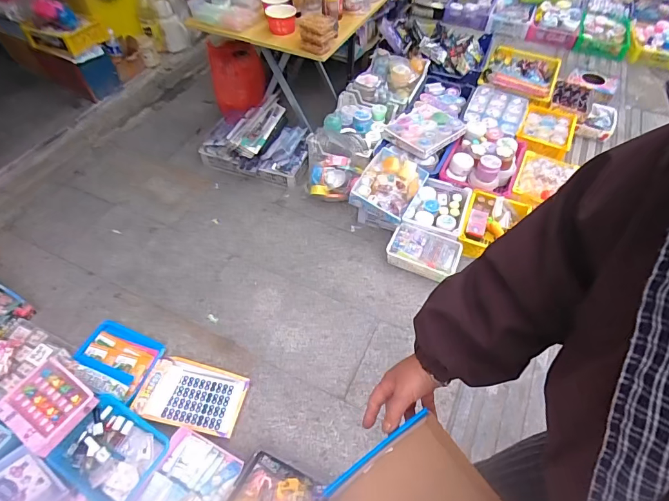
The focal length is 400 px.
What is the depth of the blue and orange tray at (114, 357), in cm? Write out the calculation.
Endpoints: (84, 341), (144, 381)
Actual size ≈ 22.2 cm
Size in pixels = √((144 − 84)² + (381 − 341)²) = 72 px
Depth = focal length × actual size / size in pixels = 400 × 22.2 / 72 = 123.3 cm
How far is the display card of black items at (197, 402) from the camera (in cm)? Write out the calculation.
Endpoints: (143, 383), (240, 412)
Actual size ≈ 29.4 cm
Size in pixels = √((240 − 143)² + (412 − 383)²) = 101 px
Depth = focal length × actual size / size in pixels = 400 × 29.4 / 101 = 116.4 cm
